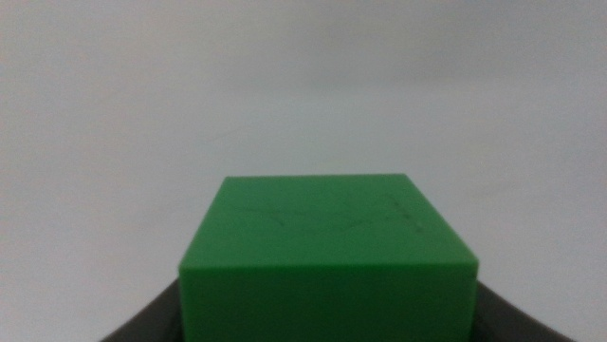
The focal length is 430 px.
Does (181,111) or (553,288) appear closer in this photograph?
(181,111)

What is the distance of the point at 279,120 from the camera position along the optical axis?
20.1 centimetres

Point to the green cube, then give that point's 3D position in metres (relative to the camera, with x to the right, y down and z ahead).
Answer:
(326, 252), at (0.004, 0.017, 0.092)

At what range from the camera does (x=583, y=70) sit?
0.660ft

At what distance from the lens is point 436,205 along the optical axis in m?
0.212

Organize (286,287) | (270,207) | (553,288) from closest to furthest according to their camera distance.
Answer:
1. (286,287)
2. (270,207)
3. (553,288)

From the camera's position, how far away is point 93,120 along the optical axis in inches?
7.77

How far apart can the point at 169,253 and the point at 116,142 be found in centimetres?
5.9

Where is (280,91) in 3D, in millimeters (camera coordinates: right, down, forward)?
(-13, -38, 199)

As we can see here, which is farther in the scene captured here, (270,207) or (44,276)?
(44,276)

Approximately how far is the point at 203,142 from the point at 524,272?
173 mm

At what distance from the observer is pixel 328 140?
204 mm

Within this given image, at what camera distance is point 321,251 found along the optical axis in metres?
0.093

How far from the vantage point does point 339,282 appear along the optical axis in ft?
0.284

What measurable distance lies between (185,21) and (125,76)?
0.120 ft

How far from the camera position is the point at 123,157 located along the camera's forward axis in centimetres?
20.2

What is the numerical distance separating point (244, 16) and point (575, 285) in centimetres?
21.2

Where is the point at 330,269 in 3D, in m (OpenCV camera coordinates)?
(0.005, 0.019, 0.087)
